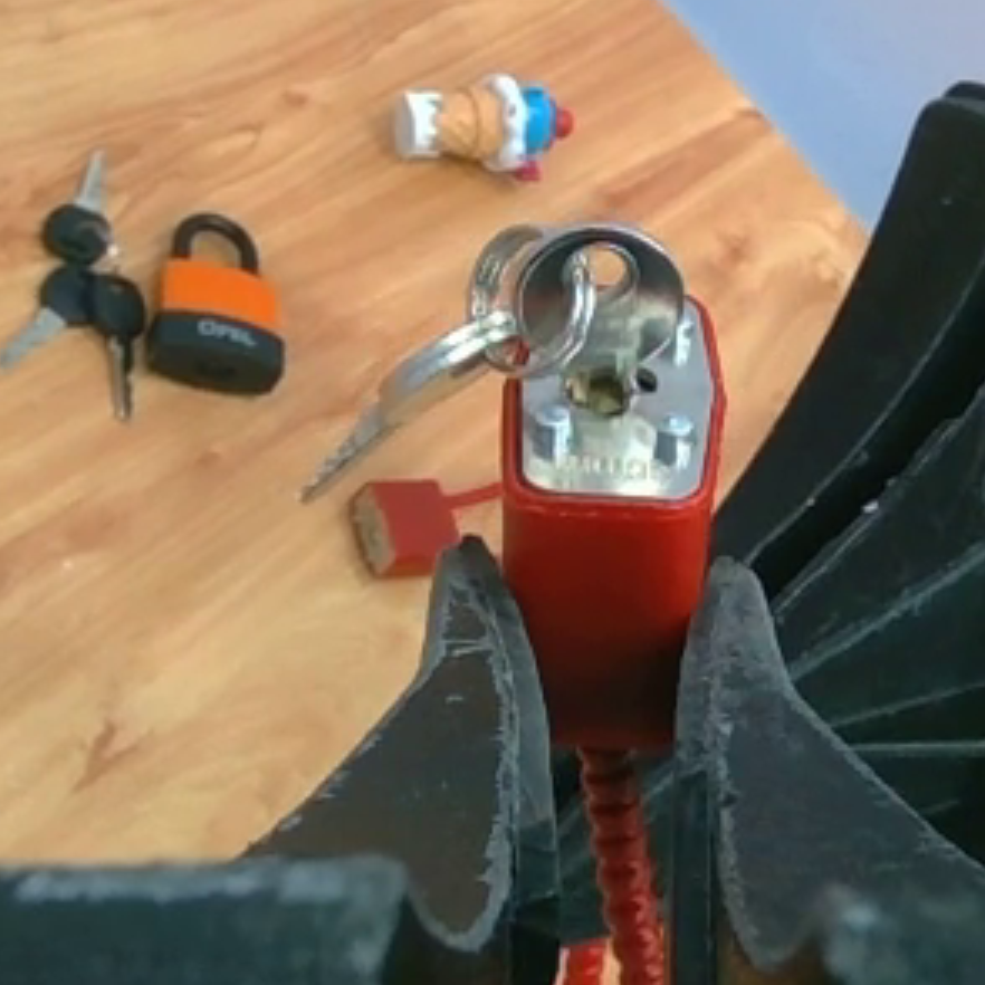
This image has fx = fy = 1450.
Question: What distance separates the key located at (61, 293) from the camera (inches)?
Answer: 19.6 in

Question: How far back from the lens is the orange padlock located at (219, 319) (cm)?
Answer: 50.5 cm

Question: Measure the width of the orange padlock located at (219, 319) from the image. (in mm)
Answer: 41 mm

